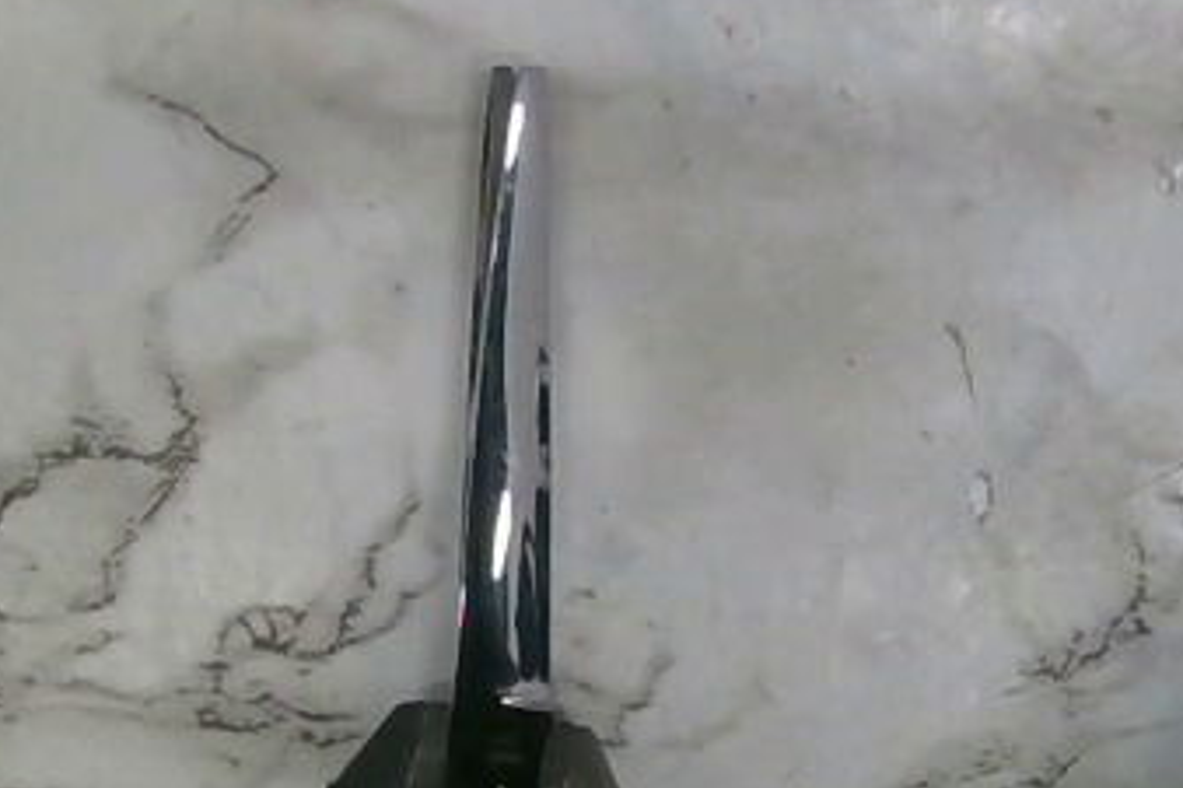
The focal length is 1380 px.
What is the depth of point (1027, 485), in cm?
14.3
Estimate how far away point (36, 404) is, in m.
0.140
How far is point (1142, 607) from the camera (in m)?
0.147
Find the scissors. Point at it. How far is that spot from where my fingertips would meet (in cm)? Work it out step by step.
Where the fingertips would meet: at (485, 761), depth ≈ 14.9 cm
Scissors: at (502, 695), depth ≈ 14.8 cm
Forward = object depth - fingertip depth = 14.8 - 14.9 = -0.1 cm
Right of the fingertips ≈ 0.2 cm
Down from the fingertips ≈ -0.7 cm
Total distance = √(forward² + right² + down²) = √((-0.1)² + 0.2² + (-0.7)²) = 0.7 cm
